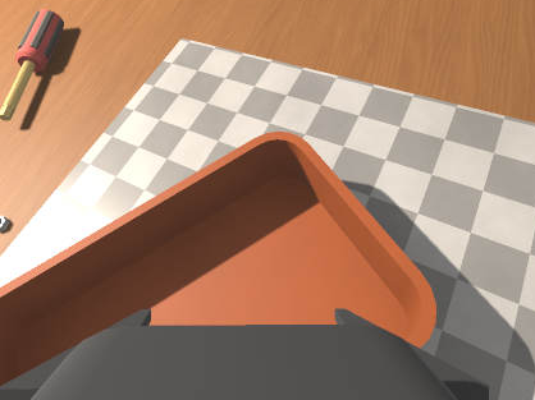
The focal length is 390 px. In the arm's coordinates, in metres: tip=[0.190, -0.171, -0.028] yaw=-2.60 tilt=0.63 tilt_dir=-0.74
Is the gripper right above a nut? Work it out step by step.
Nut: pixel (0, 224)
Going straight down, the gripper lands at: (264, 334)
Gap right in the image ≈ -0.188 m
Gap up in the image ≈ 0.081 m
Image right, in the arm's axes = (cos(yaw), sin(yaw)) = (cos(-2.60), sin(-2.60)) = (-0.857, -0.516)
Image up, in the arm's axes = (-sin(yaw), cos(yaw)) = (0.516, -0.857)
Move = gap right × image right + gap up × image up = -0.188 × (-0.857, -0.516) + 0.081 × (0.516, -0.857) = (0.203, 0.028) m
Goal = tip + move = (0.190, -0.171) + (0.203, 0.028) = (0.393, -0.143) m
Length of the move = √(0.203² + 0.028²) = 0.205 m
Lined up (within 0.02 m)? 0.205 ≥ 0.02, so no
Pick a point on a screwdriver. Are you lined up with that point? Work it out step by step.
Screwdriver: pixel (33, 55)
Going straight down, the gripper lands at: (264, 334)
Gap right in the image ≈ -0.203 m
Gap up in the image ≈ 0.241 m
Image right, in the arm's axes = (cos(yaw), sin(yaw)) = (cos(-2.60), sin(-2.60)) = (-0.857, -0.516)
Image up, in the arm's axes = (-sin(yaw), cos(yaw)) = (0.516, -0.857)
Move = gap right × image right + gap up × image up = -0.203 × (-0.857, -0.516) + 0.241 × (0.516, -0.857) = (0.298, -0.102) m
Goal = tip + move = (0.190, -0.171) + (0.298, -0.102) = (0.488, -0.273) m
Length of the move = √(0.298² + (-0.102)²) = 0.315 m
Lined up (within 0.02 m)? 0.315 ≥ 0.02, so no
